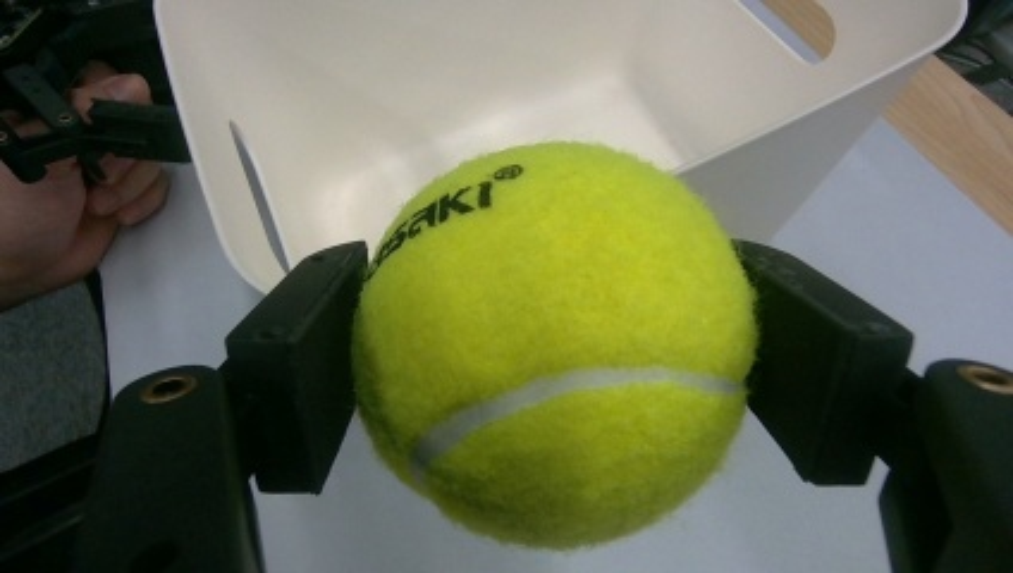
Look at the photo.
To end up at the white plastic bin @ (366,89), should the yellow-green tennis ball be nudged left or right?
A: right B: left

B

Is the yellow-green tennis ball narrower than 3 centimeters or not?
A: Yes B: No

B

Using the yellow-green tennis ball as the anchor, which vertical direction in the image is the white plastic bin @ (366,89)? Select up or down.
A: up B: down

A

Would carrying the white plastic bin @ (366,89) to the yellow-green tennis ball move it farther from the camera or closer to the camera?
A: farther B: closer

B

